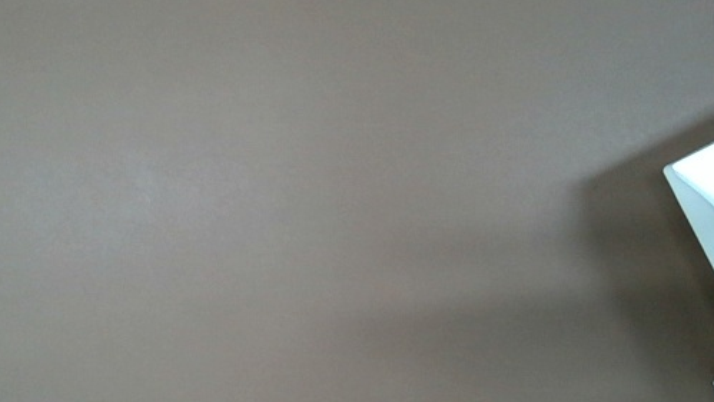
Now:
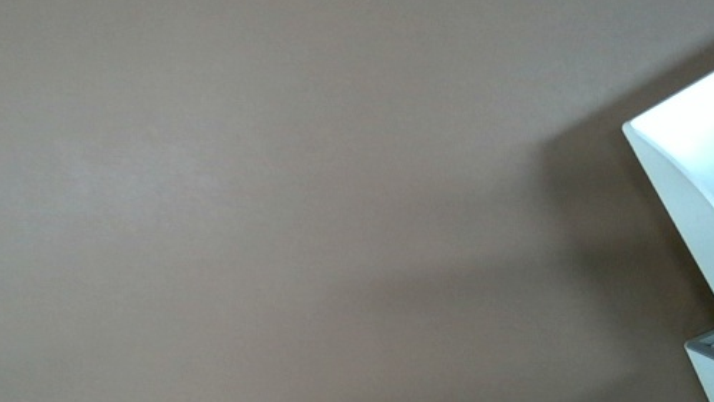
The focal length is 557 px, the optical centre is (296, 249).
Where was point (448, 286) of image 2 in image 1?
[487, 312]
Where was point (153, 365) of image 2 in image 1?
[199, 370]
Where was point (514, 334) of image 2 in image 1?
[548, 361]
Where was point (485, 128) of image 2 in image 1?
[530, 163]
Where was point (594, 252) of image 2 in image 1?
[629, 287]
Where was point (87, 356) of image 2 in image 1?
[136, 358]
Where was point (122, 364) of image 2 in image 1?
[168, 367]
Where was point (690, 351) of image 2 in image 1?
out of view
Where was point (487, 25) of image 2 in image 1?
[536, 68]
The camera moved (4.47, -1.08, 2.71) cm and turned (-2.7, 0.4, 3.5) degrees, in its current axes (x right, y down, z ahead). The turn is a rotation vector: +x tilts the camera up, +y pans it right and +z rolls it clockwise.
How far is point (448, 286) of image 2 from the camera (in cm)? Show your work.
In image 1: (487, 312)
Lens distortion: small
Corrected for the turn = (487, 312) rotated by (2.7, -0.4, -3.5) degrees = (485, 274)
Shift in x = 485 - 448 = 37 px
Pixels from centre = 485 - 296 = 189 px
Depth = (focal length * move right - pixels from centre * move ahead) / shift = (557 * 4.47 - 189 * 2.71) / 37 = (2489.79 - 512.19) / 37 = 1977.6 / 37 = 53.4 cm
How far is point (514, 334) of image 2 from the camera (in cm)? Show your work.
In image 1: (548, 361)
Lens distortion: small
Corrected for the turn = (548, 361) rotated by (2.7, -0.4, -3.5) degrees = (547, 318)
Shift in x = 547 - 514 = 33 px
Pixels from centre = 547 - 296 = 251 px
Depth = (focal length * move right - pixels from centre * move ahead) / shift = (557 * 4.47 - 251 * 2.71) / 33 = (2489.79 - 680.21) / 33 = 1809.58 / 33 = 54.8 cm
